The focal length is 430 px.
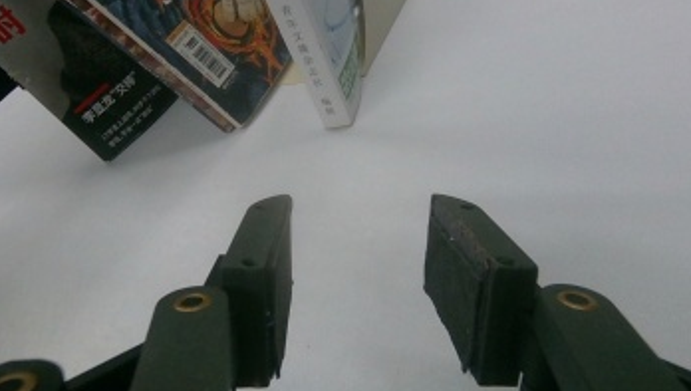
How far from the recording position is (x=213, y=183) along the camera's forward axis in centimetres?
24.5

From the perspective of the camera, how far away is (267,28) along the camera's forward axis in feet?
0.919

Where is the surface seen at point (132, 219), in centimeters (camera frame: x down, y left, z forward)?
(1.4, 12.7, 24.9)

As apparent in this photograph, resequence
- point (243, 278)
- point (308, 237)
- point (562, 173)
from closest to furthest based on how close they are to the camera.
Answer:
point (243, 278) → point (562, 173) → point (308, 237)

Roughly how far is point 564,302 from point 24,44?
308 millimetres

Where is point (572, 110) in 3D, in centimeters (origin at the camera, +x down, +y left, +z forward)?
(-3.7, -9.9, 19.4)

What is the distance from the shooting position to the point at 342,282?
173mm

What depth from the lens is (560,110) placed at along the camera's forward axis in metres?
0.196

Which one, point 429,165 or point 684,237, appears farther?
point 429,165

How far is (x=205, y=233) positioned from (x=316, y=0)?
0.413 feet

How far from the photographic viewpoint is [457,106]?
0.722ft

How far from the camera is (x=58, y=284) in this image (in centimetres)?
23.1

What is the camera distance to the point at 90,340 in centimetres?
19.6

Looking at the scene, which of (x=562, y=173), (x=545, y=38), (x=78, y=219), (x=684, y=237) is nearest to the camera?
(x=684, y=237)

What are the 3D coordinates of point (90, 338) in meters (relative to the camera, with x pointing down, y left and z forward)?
(0.068, 0.122, 0.197)

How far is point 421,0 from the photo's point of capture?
0.997 feet

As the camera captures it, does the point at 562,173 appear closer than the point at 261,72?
Yes

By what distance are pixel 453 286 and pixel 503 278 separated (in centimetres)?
1.5

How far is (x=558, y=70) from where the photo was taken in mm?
213

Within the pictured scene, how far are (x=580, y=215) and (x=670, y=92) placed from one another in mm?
73

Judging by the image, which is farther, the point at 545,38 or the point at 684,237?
the point at 545,38

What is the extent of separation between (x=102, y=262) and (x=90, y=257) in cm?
1.4

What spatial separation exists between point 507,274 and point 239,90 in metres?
0.223
